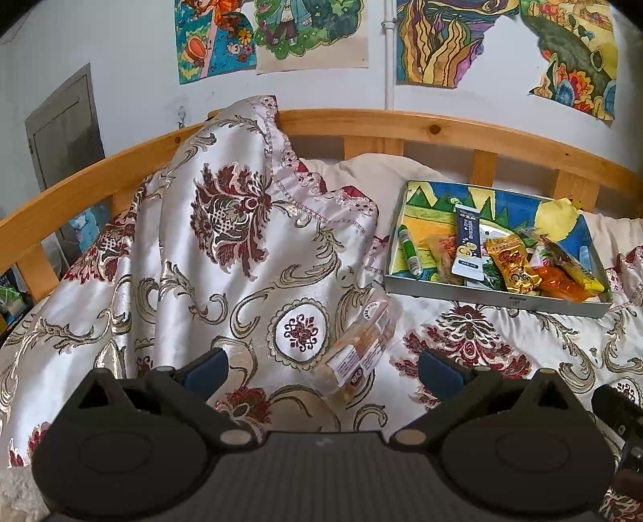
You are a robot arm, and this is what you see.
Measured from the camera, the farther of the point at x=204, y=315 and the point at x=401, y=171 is the point at x=401, y=171.
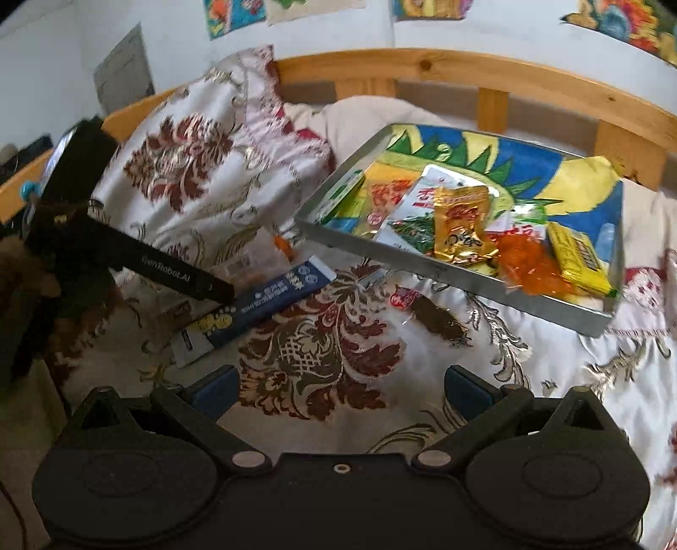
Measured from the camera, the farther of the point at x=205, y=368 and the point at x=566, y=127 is the point at x=566, y=127.
